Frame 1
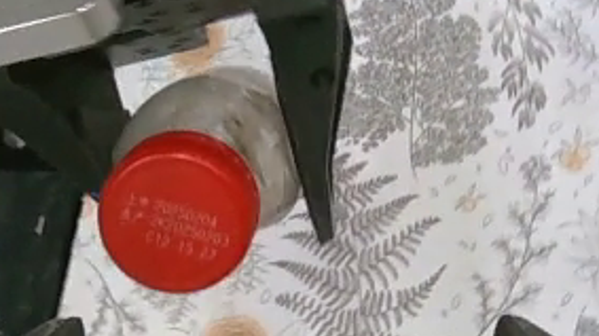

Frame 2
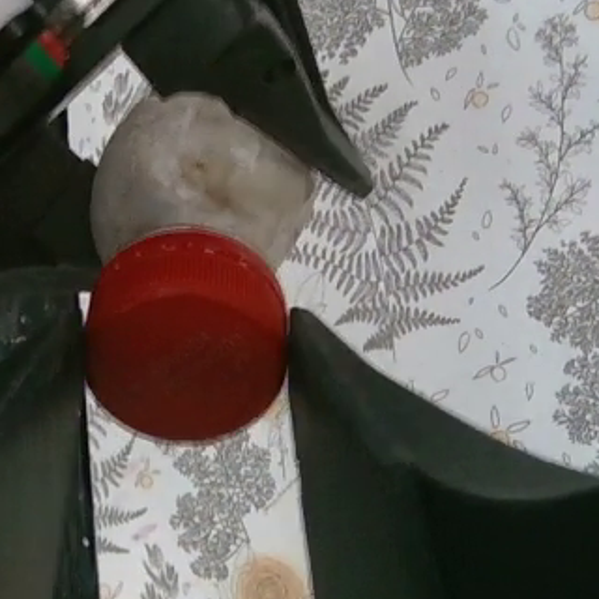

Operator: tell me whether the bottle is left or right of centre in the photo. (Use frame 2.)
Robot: left
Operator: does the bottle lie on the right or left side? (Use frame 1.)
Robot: left
